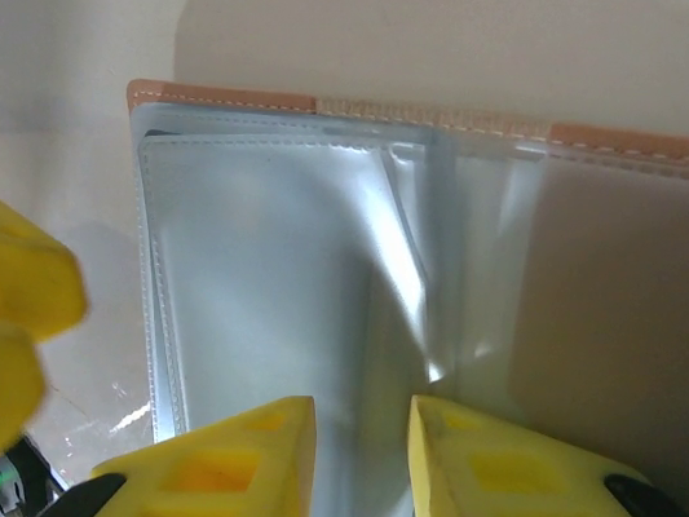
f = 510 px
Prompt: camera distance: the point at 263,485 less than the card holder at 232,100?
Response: Yep

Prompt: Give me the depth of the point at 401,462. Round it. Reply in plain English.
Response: 9 centimetres.

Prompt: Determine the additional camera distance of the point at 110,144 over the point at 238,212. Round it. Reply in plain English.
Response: Just about 4 centimetres.

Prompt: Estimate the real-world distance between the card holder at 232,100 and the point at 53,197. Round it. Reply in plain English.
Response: Close to 11 centimetres.

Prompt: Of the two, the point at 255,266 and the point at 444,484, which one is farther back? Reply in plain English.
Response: The point at 255,266 is further.

